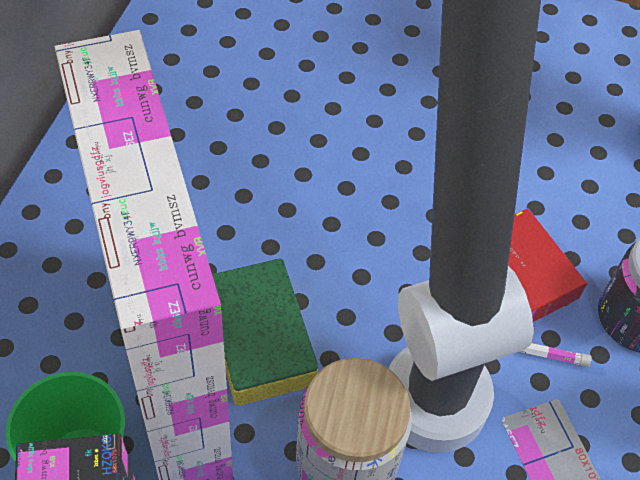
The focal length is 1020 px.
The pencil at pixel x=559, y=354 appears at a camera distance of 86.8 cm.
The box at pixel x=151, y=255 appears at a camera distance of 56.4 cm.
The sponge at pixel x=263, y=333 appears at a camera distance of 83.5 cm.
